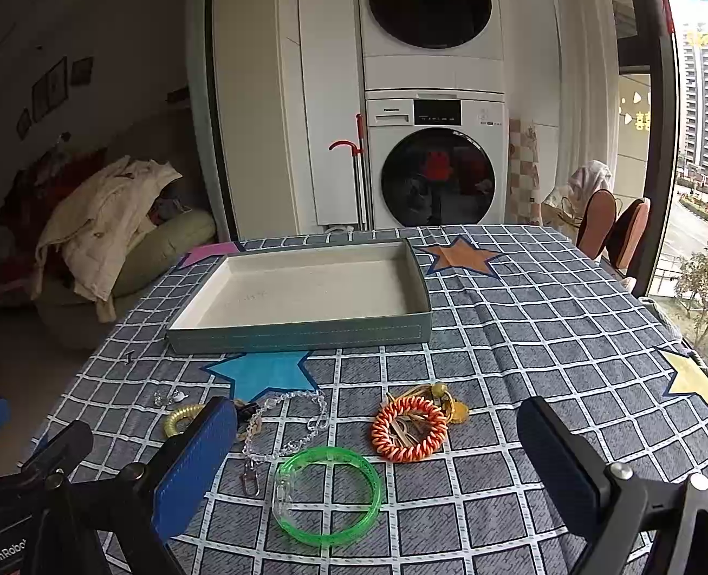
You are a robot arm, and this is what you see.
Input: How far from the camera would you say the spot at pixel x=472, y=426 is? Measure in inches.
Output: 9.1
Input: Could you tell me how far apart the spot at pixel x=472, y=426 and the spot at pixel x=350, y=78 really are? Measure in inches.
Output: 55.1
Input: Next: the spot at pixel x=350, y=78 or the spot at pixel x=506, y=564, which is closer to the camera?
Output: spot at pixel x=506, y=564
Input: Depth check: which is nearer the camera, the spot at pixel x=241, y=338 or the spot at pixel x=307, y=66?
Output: spot at pixel x=241, y=338
